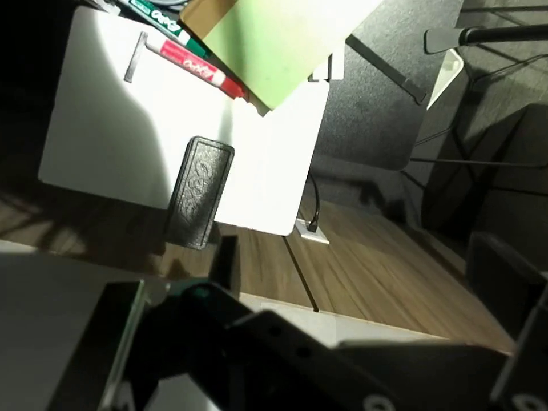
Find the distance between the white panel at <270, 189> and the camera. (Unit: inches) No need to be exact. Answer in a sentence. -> From the viewpoint of this photo, the white panel at <270, 189> is 20 in away.
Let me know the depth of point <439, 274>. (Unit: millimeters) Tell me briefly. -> Along the camera's viewing axis, point <439, 274> is 1210 mm out.
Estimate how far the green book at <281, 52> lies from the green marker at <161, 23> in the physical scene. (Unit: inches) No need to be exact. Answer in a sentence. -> The real-world distance between the green marker at <161, 23> and the green book at <281, 52> is approximately 5 in.
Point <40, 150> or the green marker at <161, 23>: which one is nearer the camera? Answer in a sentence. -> Looking at point <40, 150> and the green marker at <161, 23>, the camera sits closer to the green marker at <161, 23>.
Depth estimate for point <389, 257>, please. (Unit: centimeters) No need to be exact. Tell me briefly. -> Looking through the camera, point <389, 257> is about 120 cm away.
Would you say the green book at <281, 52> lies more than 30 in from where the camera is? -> no
